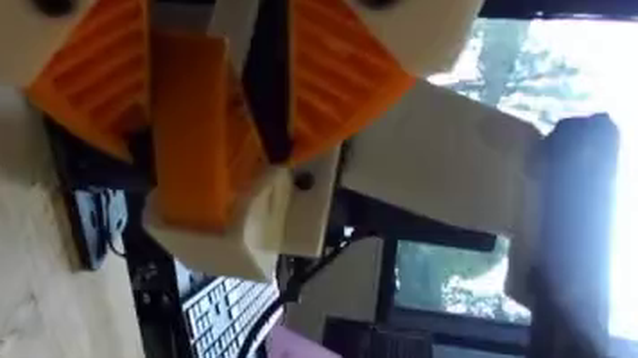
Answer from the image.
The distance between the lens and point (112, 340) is 594 millimeters.
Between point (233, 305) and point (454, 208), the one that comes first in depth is point (454, 208).
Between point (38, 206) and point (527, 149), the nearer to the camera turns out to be point (527, 149).
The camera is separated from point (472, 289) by 3440 millimeters.
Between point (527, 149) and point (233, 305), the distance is 691 millimeters.
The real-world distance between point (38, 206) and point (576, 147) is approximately 329 millimeters.
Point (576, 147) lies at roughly 292 millimeters from the camera.
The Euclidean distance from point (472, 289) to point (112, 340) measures 3029 millimeters.
